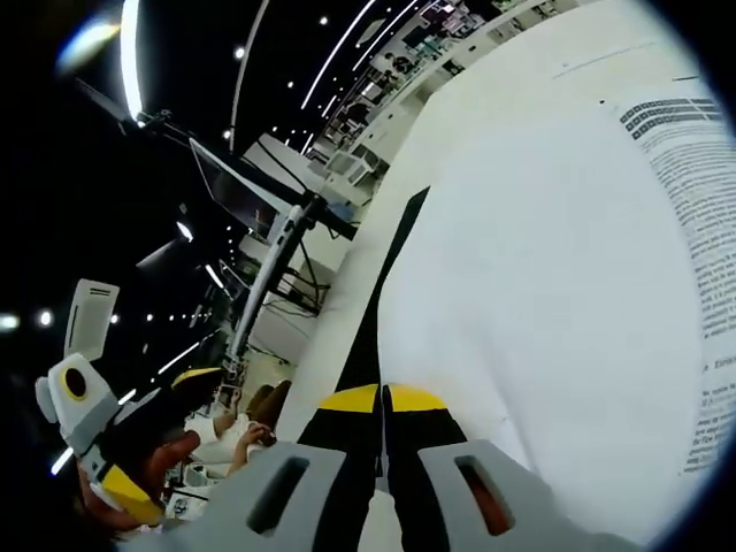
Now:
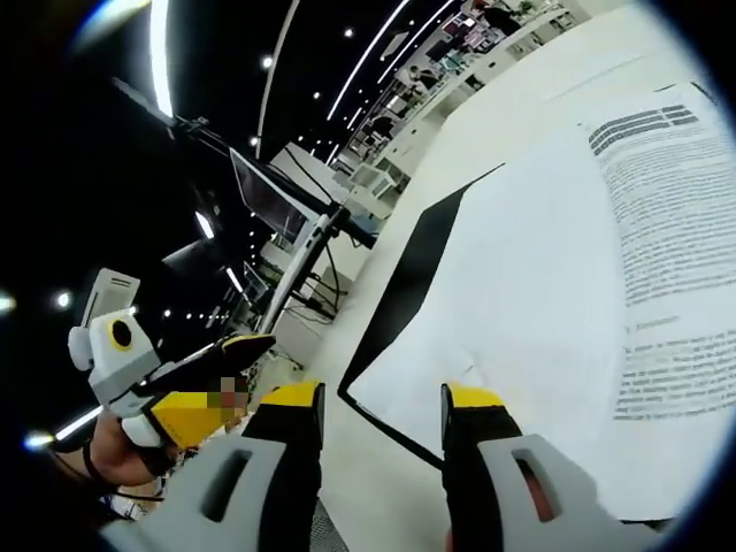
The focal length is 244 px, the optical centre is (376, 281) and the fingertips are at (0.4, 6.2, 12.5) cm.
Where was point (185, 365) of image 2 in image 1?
[143, 405]
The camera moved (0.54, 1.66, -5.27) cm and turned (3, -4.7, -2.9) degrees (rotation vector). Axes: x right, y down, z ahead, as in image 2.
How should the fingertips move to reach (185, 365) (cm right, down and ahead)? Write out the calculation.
In image 1: (143, 405)
Lens distortion: too large to triangulate
Depth by eye ≈ 15.2 cm
Right of the camera ≈ -16.4 cm
Down from the camera ≈ 7.2 cm
Offset = (right, down, depth) - fingertips = (-16.4, 7.2, 15.2) - (0.4, 6.2, 12.5) = (-16.8, 1.0, 2.7) cm
Would closing now pinch that exact spot? no
